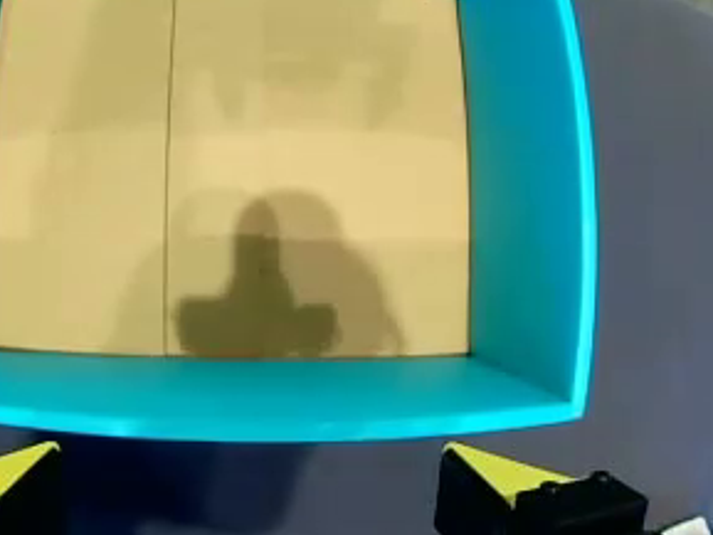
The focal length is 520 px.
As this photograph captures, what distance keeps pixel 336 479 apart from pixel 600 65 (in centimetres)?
39.7

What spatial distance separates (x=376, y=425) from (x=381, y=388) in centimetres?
5.9

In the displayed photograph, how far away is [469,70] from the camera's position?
1.168 ft

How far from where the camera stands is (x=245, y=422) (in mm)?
209

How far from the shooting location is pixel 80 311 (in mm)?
314

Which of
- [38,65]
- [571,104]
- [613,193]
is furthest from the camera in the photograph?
[613,193]

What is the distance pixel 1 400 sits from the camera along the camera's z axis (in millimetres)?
194

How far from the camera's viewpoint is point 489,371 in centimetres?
31.5

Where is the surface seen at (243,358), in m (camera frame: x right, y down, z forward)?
(-0.074, 0.061, 0.335)

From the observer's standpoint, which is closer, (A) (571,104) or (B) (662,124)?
(A) (571,104)

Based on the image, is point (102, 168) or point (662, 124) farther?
point (662, 124)

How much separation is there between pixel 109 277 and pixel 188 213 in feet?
0.226

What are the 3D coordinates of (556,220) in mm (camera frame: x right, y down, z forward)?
(105, -23, 259)

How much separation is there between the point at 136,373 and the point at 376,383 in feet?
0.447

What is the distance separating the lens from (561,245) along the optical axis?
0.254 m

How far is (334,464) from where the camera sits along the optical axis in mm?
354

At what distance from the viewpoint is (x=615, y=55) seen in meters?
0.400

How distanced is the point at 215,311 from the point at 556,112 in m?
0.240

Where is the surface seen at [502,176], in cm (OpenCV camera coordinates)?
(9.3, -5.6, 31.9)

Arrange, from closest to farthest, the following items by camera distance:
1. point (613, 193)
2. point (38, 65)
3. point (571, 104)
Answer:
point (571, 104), point (38, 65), point (613, 193)

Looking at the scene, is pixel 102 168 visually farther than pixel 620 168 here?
No

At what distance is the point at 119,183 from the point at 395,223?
0.189 metres

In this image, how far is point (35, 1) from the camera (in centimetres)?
30.0
